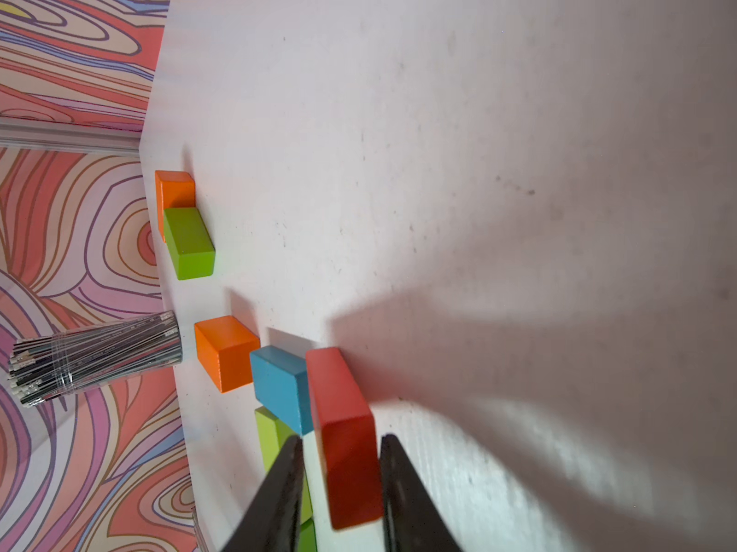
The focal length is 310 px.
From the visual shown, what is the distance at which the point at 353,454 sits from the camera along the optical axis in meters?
0.088

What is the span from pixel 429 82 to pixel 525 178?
3.8 cm

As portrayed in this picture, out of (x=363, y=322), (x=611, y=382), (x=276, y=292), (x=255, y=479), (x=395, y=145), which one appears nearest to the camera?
(x=611, y=382)

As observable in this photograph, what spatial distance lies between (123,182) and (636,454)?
76.7 centimetres

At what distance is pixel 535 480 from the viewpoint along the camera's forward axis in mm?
83

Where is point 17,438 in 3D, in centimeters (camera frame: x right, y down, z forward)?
(-59.3, 25.7, 47.3)

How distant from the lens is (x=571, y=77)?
6.6 centimetres

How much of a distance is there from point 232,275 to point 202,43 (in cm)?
16.4

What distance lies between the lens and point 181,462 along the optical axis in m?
0.630

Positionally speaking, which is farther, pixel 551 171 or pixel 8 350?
pixel 8 350

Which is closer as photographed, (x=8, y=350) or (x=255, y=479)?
(x=255, y=479)

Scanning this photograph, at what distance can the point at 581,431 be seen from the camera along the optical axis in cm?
7.4

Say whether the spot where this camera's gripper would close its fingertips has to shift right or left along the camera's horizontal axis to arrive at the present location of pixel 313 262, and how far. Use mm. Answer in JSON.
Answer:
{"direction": "left", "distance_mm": 19}

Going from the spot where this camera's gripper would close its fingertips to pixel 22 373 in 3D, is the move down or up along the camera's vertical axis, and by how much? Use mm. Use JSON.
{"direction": "down", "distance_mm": 61}

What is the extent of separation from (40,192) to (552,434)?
76.7 centimetres

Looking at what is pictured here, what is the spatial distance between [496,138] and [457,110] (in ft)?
0.045

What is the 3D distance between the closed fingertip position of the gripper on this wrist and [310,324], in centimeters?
7.1

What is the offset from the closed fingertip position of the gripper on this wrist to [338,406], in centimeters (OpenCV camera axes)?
(-0.2, -1.3, 0.0)

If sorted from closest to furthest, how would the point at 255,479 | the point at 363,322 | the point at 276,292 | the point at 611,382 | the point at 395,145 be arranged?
the point at 611,382, the point at 395,145, the point at 363,322, the point at 276,292, the point at 255,479

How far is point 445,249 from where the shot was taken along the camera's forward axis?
0.093 metres

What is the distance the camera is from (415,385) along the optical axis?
0.359 feet

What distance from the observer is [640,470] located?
0.067 meters

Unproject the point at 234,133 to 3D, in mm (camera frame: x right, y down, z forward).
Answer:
(-90, -88, 198)

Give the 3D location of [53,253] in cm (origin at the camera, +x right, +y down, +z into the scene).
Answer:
(-56.2, -3.8, 50.5)

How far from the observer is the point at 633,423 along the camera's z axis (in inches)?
2.63

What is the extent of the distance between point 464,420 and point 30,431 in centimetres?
75.1

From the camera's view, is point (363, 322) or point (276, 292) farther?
point (276, 292)
